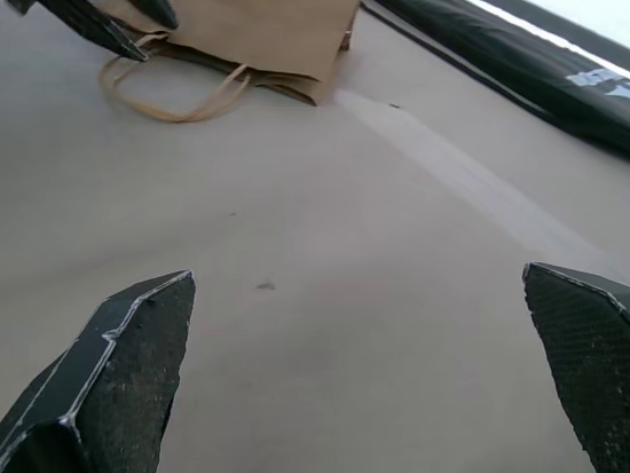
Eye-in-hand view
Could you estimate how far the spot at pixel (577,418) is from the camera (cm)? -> 8.1 centimeters
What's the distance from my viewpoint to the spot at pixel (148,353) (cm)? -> 7.6 centimeters
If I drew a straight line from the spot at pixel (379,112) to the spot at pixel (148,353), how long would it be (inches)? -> 13.1 inches
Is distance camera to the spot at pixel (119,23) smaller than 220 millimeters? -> No
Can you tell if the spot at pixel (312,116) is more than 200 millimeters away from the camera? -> Yes
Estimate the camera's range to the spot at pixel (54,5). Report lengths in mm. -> 294 millimeters
